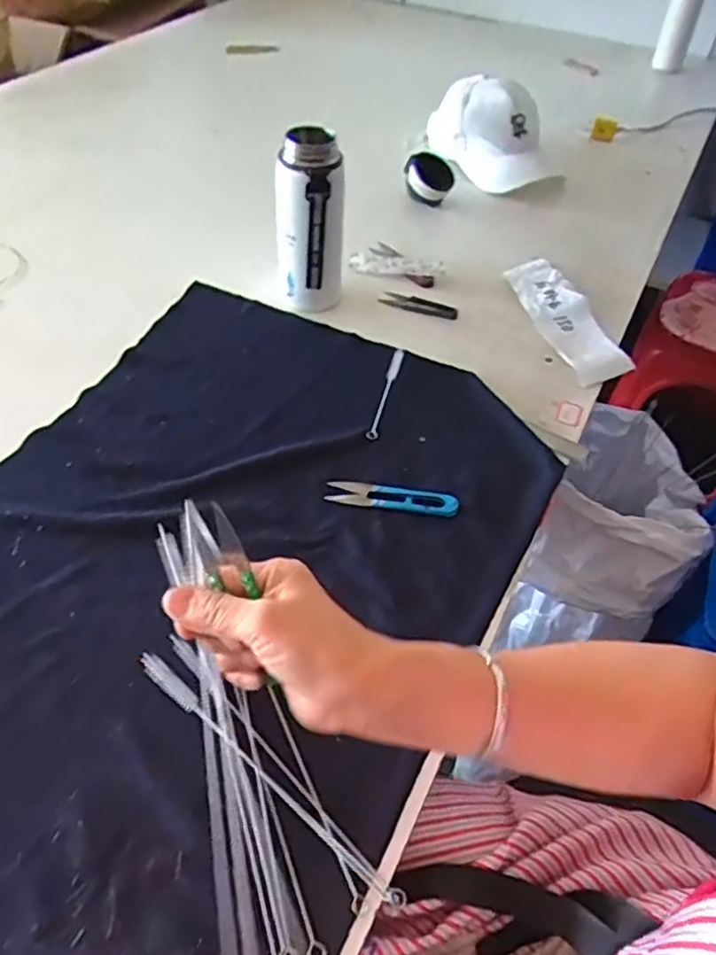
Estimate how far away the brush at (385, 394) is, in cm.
77.1
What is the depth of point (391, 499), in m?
0.643
